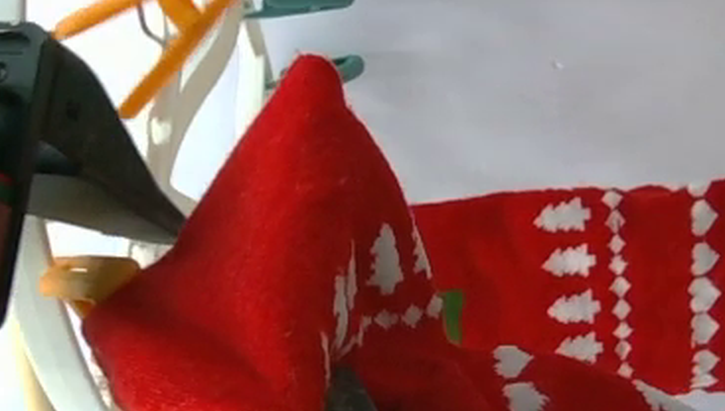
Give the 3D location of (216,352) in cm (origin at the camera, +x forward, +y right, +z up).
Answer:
(12.9, -2.2, -2.3)

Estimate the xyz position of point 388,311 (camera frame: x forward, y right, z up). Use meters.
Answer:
(0.155, 0.005, -0.019)

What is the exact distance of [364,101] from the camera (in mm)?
635

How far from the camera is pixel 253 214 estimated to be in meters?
0.145

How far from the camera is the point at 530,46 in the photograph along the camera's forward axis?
0.621 meters

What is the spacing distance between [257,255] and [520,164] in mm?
524

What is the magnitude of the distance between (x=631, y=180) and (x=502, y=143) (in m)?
0.098

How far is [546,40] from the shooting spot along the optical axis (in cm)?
62.0

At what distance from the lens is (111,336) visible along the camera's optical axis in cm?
14.9

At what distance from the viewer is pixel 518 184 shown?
0.646 metres

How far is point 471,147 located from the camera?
64.0cm

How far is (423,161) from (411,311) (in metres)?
0.489

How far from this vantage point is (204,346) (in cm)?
13.1

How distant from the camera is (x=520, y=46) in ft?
2.040

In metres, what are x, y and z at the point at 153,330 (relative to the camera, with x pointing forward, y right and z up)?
(0.142, -0.035, -0.021)
